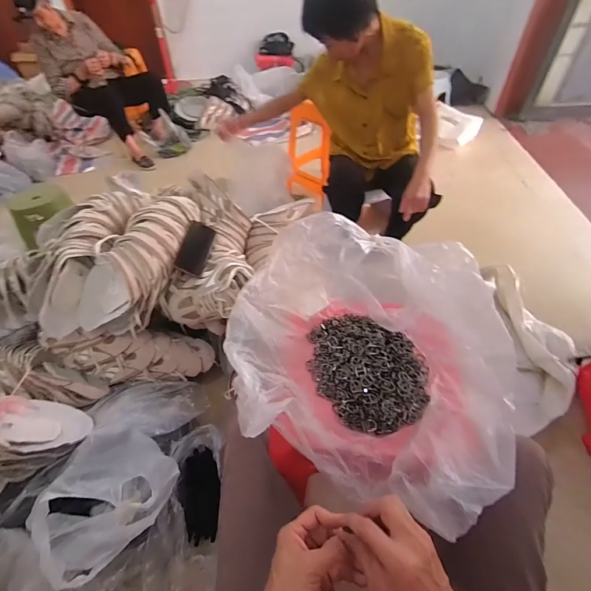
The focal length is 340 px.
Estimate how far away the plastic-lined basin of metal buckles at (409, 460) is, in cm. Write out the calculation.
Endpoints: (452, 242), (452, 543)
Actual span ≈ 46.1 cm
Apparent span = 543 − 242 = 301 px
Depth = focal length × actual span ÷ apparent span = 340 × 46.1 ÷ 301 = 52.1 cm
